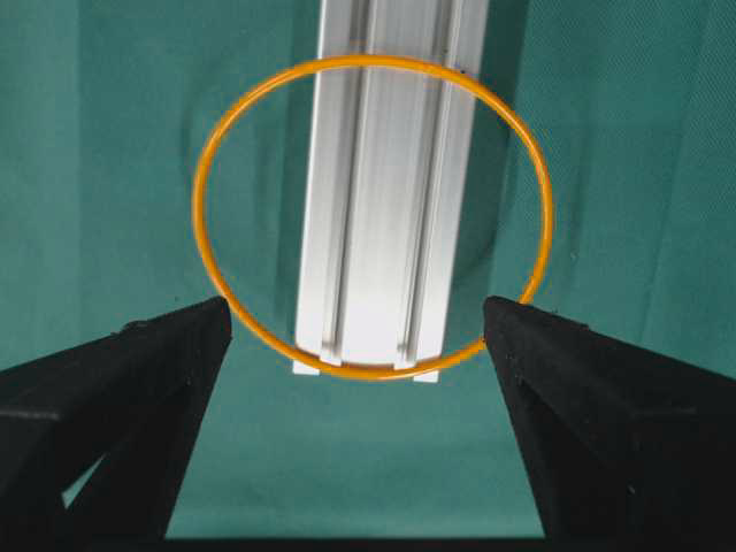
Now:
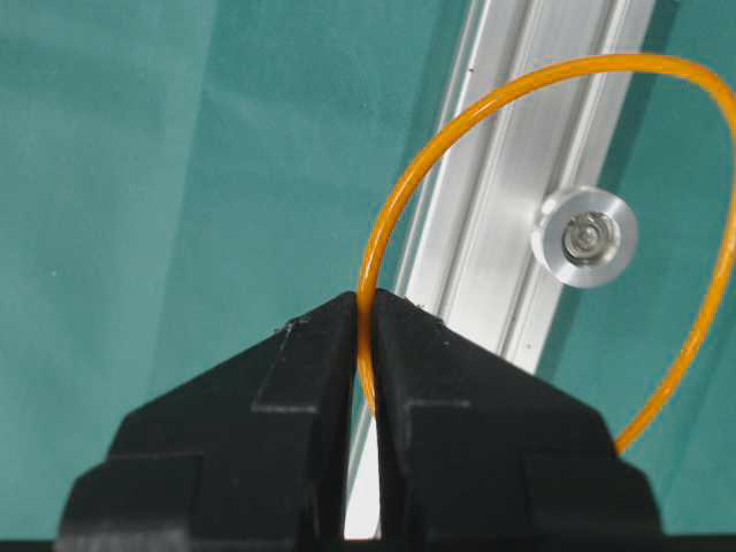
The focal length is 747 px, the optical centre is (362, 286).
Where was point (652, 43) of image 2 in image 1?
out of view
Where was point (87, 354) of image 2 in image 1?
[17, 163]
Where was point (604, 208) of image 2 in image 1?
out of view
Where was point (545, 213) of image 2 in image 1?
out of view
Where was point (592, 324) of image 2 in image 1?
[545, 67]
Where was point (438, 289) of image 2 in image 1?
[357, 18]
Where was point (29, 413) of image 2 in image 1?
out of view
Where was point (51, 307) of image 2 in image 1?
out of view
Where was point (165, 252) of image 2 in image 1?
[76, 38]
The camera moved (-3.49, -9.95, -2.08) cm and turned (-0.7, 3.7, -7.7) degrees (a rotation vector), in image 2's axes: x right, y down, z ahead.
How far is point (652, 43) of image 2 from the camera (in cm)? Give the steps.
Match in image 1: out of view, so can't triangulate
Estimated depth ≈ 28.9 cm
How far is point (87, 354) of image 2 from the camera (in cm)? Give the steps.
Match in image 1: (17, 163)
Lens distortion: small
Corrected for the turn = (17, 163) rotated by (0.7, -3.7, 7.7) degrees = (-23, 99)
Disparity in y = 99 − 354 = -255 px
Pixels from centre = 99 − 286 = -187 px
Depth = (focal length × move down − pixels from centre × move ahead) ÷ disparity = (747 × (-9.95) − (-187) × (-2.08)) ÷ (-255) = (-7432.65 − 388.96) ÷ (-255) = -7821.61 ÷ (-255) = 30.7 cm
